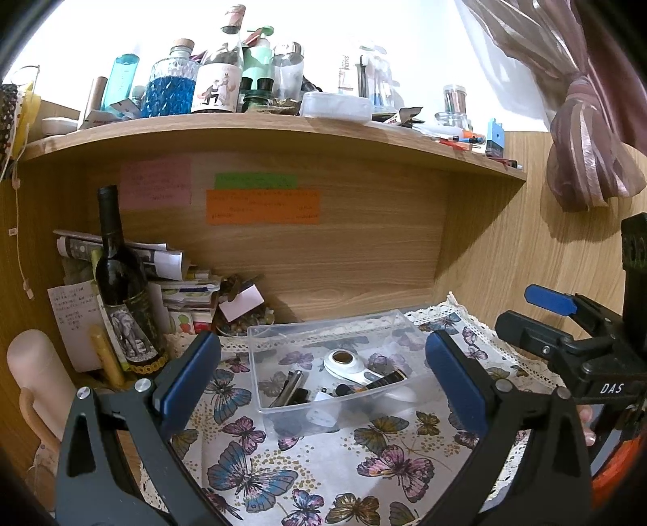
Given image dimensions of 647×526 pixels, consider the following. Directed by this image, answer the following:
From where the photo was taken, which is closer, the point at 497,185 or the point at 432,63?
the point at 497,185

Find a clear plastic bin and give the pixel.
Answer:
(283, 406)

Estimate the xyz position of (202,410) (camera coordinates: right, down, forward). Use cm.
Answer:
(-16.2, 19.8, 25.9)

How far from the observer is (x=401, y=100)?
44.5cm

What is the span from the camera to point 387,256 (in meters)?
0.537

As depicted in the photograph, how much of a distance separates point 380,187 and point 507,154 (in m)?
0.279

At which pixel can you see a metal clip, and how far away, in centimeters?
(289,386), 31.6 centimeters

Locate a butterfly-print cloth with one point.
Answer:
[316, 469]

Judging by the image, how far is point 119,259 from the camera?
0.713 ft

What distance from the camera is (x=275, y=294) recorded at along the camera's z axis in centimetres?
48.5

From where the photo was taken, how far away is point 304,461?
0.213m

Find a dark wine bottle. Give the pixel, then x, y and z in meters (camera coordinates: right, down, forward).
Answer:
(121, 291), at (-0.233, 0.035, 0.215)

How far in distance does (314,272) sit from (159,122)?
0.389 meters

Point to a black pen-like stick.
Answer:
(380, 382)

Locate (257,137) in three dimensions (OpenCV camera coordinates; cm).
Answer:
(-7.2, -13.4, 23.9)

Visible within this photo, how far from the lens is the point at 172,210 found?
1.222 feet

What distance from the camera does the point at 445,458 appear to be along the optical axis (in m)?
0.203

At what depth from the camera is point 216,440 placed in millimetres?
218

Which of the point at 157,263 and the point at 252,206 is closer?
the point at 157,263

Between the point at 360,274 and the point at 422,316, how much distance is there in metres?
0.170

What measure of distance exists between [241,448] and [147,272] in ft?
0.846

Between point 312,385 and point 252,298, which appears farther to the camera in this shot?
point 252,298
